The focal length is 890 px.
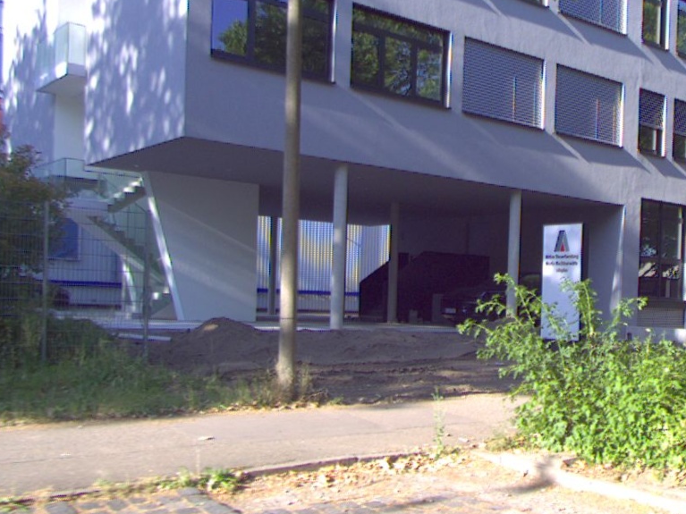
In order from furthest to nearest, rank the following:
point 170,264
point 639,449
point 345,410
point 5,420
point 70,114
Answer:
point 70,114, point 170,264, point 345,410, point 5,420, point 639,449

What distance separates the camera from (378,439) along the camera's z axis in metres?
7.88

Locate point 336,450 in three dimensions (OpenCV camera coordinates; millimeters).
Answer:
(-38, 1540, 7313)

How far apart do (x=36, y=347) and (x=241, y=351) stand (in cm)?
319

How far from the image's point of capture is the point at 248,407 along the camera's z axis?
30.9 feet

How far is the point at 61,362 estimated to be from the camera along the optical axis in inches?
474

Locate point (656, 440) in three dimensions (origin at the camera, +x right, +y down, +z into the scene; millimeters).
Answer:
(2397, 1344, 6500)

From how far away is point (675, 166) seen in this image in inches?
1083

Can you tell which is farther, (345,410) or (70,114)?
(70,114)

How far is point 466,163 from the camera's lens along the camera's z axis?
2263 centimetres

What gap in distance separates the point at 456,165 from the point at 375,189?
14.9ft

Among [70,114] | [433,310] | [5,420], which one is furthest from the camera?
[433,310]

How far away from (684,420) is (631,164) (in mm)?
21064

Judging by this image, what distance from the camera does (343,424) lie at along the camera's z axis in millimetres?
8630

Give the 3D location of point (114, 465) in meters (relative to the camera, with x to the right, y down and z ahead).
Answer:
(-1.64, 1.47, 6.65)

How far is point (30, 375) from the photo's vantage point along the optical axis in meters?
10.4

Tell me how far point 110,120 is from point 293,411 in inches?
567

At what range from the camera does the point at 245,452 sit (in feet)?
23.2

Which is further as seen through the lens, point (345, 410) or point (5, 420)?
point (345, 410)

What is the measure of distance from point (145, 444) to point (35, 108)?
2173 cm

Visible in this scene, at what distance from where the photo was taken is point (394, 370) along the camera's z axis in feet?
44.3

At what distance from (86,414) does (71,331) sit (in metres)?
4.83

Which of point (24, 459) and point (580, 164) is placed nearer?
point (24, 459)
